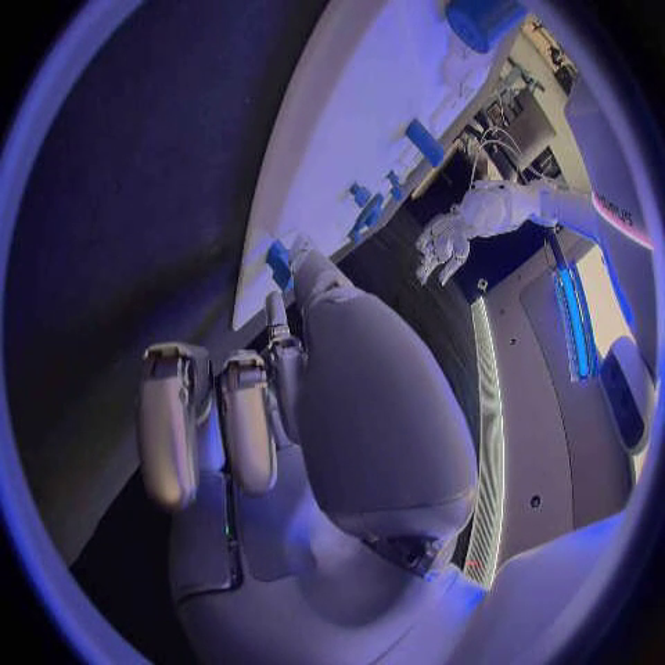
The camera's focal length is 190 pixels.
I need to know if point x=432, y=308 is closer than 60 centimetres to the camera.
no

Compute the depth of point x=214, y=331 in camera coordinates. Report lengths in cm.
approximately 14.4 centimetres

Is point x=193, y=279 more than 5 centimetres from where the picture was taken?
yes

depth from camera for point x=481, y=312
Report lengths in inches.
approximately 81.4 inches

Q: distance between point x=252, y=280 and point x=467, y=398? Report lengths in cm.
approximately 161.9 centimetres

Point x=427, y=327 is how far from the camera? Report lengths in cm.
approximately 123.1 centimetres

